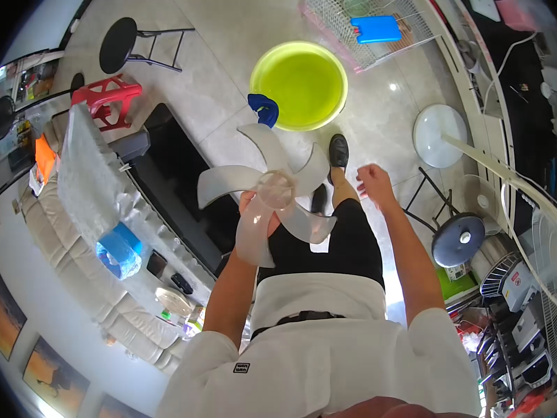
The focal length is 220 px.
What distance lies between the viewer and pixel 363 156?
1.045m

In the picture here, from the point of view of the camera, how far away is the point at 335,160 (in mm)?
1065

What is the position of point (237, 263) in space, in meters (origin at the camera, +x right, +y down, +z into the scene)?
(-0.091, 0.117, 0.449)

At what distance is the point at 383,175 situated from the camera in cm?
47.4

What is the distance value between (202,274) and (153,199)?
1327 millimetres

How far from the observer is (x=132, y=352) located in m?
1.526

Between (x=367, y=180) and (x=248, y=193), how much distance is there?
0.288 meters

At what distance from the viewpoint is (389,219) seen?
0.440m

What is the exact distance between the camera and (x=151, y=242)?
71.9cm

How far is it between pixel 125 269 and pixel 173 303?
11.72 inches

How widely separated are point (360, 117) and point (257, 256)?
89.2 cm

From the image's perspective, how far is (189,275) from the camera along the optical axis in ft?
2.525

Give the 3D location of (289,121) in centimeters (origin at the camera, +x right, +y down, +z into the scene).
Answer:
(3.9, -33.8, 77.9)

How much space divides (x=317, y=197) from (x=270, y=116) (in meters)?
0.572

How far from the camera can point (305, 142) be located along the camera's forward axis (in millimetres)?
1092

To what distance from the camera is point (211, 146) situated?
118.0cm

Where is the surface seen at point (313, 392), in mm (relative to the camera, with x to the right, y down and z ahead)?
(32, 186, 156)

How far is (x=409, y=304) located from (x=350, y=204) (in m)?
0.506
